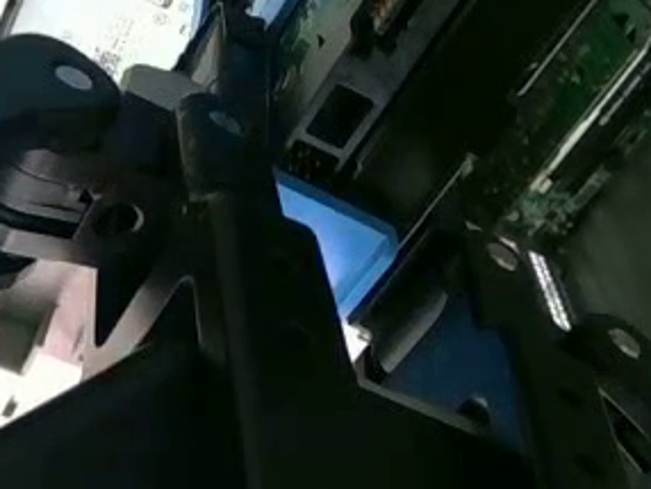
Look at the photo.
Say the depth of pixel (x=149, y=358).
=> 8.3 cm
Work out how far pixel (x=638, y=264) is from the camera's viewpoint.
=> 47.7 cm
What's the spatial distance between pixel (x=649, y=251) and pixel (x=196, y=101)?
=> 40.0 cm
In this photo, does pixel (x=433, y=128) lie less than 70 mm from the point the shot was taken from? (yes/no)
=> No
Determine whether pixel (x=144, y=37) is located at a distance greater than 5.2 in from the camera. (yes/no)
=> Yes
